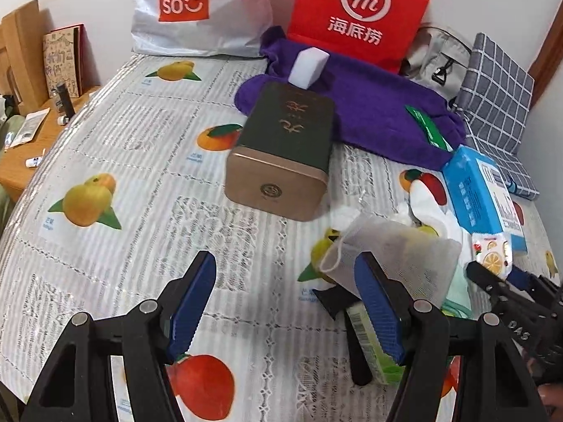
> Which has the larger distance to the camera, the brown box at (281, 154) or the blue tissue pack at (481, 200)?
That would be the blue tissue pack.
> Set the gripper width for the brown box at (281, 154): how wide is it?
Maybe 7.3 centimetres.
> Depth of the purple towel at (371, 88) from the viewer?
That's 41.8 centimetres.
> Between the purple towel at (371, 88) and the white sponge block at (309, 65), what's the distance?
Around 16.2 centimetres, point to point.
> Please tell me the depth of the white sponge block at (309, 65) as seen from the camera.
Approximately 31.6 centimetres.
